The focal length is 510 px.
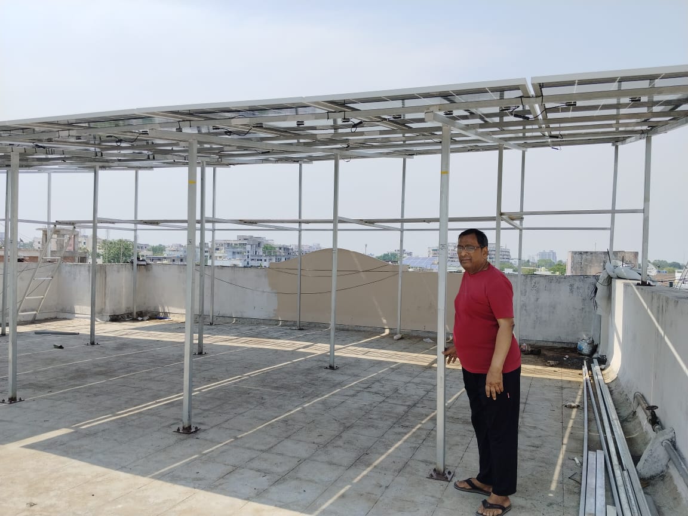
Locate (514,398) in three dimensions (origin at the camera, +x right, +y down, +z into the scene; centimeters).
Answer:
(93, 77, 279)

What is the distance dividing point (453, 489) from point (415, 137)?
3.05m

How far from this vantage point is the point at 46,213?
1081 cm

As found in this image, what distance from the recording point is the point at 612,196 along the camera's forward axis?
268 inches

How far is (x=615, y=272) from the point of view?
7.02 meters

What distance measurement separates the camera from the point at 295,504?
2.91m

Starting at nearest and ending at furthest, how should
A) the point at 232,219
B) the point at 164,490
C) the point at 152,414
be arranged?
the point at 164,490
the point at 152,414
the point at 232,219

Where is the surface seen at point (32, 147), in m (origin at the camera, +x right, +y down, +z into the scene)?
(-3.25, -1.15, 5.35)

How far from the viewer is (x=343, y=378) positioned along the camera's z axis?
621 centimetres

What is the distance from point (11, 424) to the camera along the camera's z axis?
427cm

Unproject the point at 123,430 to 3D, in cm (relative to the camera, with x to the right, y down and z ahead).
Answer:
(-178, 139, 413)

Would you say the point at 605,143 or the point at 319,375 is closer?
the point at 605,143

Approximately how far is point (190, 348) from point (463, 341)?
7.20 ft

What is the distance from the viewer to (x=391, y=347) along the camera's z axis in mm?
8422

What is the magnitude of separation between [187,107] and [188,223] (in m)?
0.91

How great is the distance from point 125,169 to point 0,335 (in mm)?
3620

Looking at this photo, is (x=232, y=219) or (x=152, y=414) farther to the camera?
(x=232, y=219)

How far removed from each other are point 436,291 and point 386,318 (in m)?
1.13

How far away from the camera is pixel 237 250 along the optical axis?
12.7 meters

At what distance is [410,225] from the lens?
946cm

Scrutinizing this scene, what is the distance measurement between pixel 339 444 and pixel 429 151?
4086 millimetres

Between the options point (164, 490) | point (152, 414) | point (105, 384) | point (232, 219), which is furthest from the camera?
point (232, 219)

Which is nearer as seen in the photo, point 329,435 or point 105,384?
point 329,435
